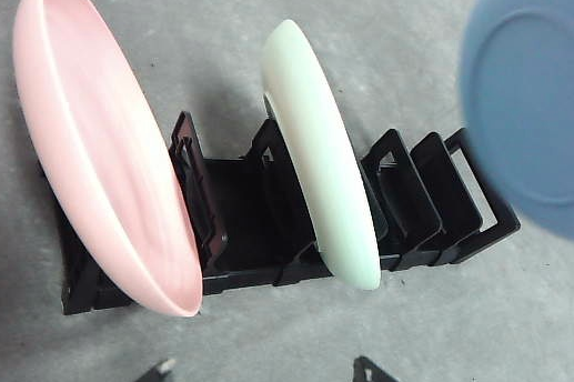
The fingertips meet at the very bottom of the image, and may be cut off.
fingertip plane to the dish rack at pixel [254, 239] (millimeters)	285
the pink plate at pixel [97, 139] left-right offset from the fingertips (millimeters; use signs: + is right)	-102
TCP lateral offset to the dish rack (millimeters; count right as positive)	-9
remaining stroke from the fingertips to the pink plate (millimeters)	203
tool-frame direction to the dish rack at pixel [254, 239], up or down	down
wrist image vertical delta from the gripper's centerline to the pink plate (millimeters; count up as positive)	+29
